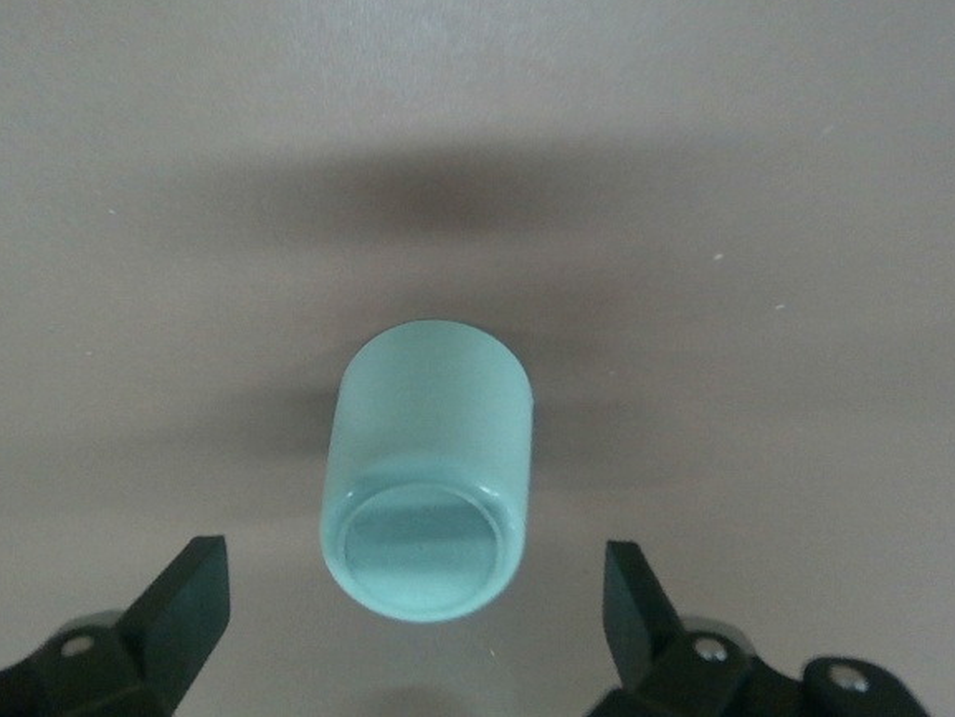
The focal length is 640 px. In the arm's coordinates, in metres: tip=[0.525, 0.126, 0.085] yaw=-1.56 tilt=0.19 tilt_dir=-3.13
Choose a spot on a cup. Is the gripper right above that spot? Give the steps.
Cup: at (428, 470)
Spot straight below the gripper: (424, 541)
Error right in the picture ≈ 0.001 m
Error up in the picture ≈ 0.021 m
Picture right, in the arm's axes = (cos(yaw), sin(yaw)) = (cos(-1.56), sin(-1.56)) = (0.011, -1.000)
Picture up, in the arm's axes = (-sin(yaw), cos(yaw)) = (1.000, 0.011)
Move = error right × picture right + error up × picture up = 0.001 × (0.011, -1.000) + 0.021 × (1.000, 0.011) = (0.021, -0.001) m
New position = tip + move = (0.525, 0.126) + (0.021, -0.001) = (0.546, 0.125) m
Distance to move = √(0.021² + (-0.001)²) = 0.021 m
Lined up (within 0.02 m)? 0.021 ≥ 0.02, so no
